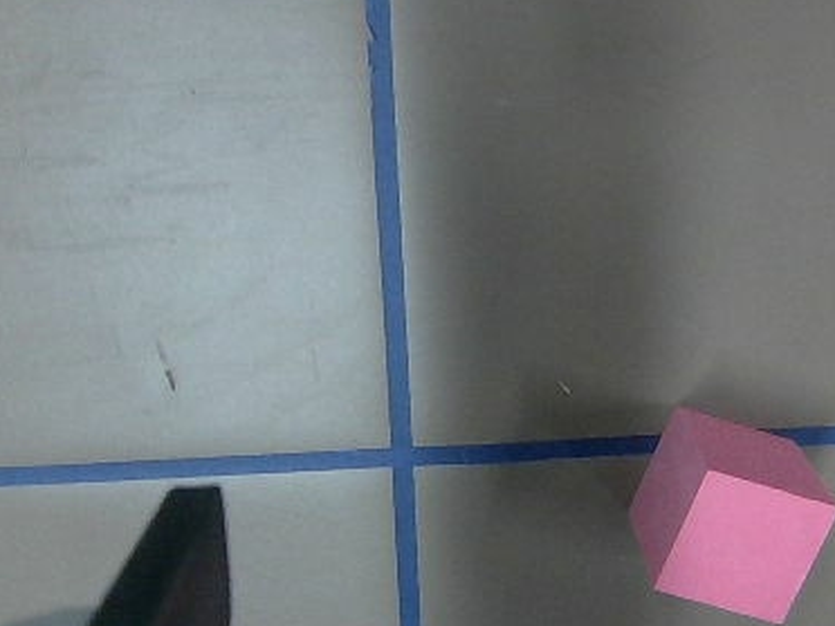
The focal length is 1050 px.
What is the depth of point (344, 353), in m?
0.472
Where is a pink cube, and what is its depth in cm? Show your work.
Location: (732, 512)
Edge pixels: (638, 490), (821, 543)
Size in pixels = √((821 - 638)² + (543 - 490)²) = 191 px
Real size ≈ 8.3 cm
Distance from the camera = focal length × real size / size in pixels = 1050 × 8.3 / 191 = 45.6 cm
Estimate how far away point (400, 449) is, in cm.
48.7
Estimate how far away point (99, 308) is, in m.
0.463
